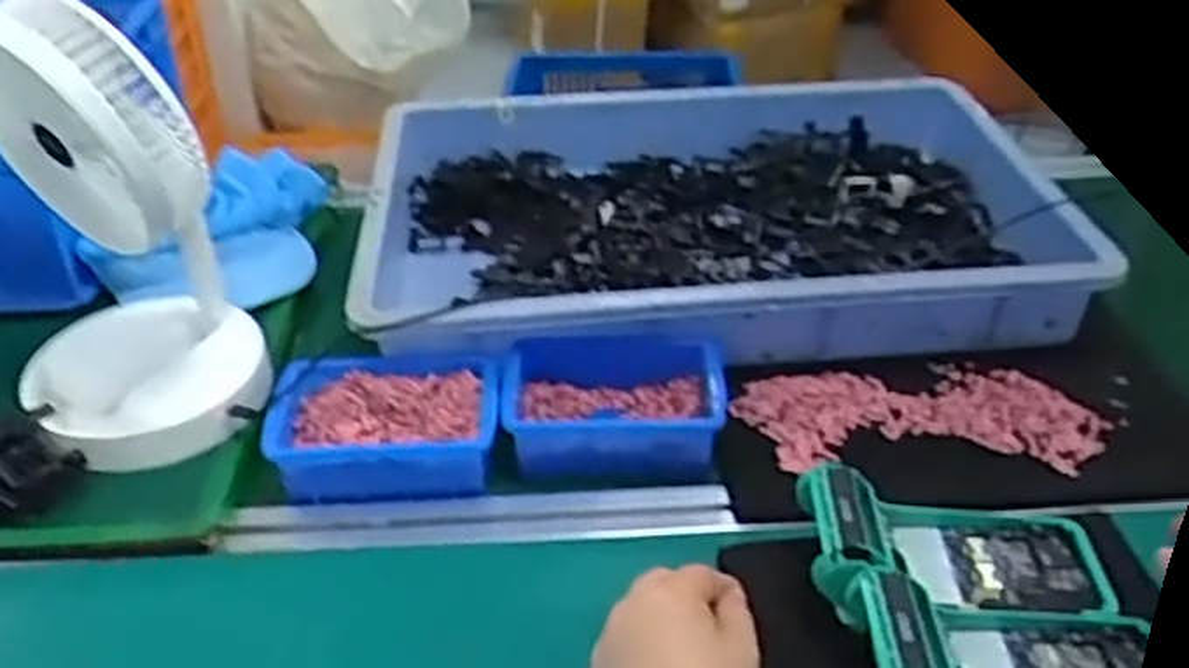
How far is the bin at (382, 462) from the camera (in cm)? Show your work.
Edge pixels: (260, 433), (497, 426)
True span ~ 16.4 cm
Span in the image = sqrt((497 - 260)**2 + (433 - 426)**2) = 237 px
Focal length ~ 1030 px
Distance = focal length * true span / span in the image = 1030 * 16.4 / 237 = 71.3 cm
